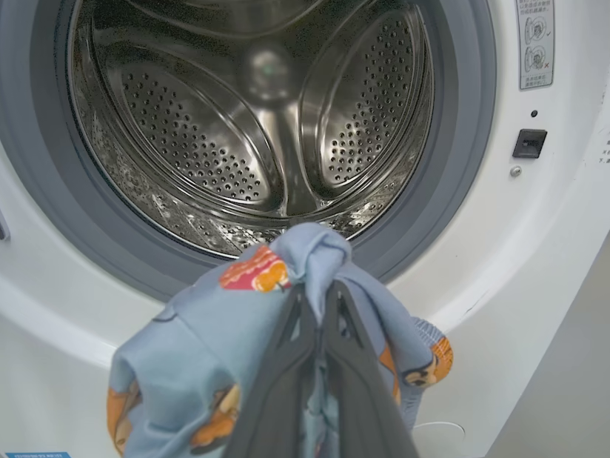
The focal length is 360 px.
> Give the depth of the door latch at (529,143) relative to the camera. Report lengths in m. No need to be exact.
0.27 metres.
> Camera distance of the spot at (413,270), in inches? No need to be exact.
Roughly 13 inches.
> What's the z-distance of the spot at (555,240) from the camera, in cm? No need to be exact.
About 30 centimetres from the camera.
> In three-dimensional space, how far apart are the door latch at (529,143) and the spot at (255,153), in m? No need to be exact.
Approximately 0.44 metres.
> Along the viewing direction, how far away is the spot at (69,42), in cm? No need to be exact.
26 centimetres, roughly.
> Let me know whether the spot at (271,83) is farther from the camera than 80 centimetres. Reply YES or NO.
NO
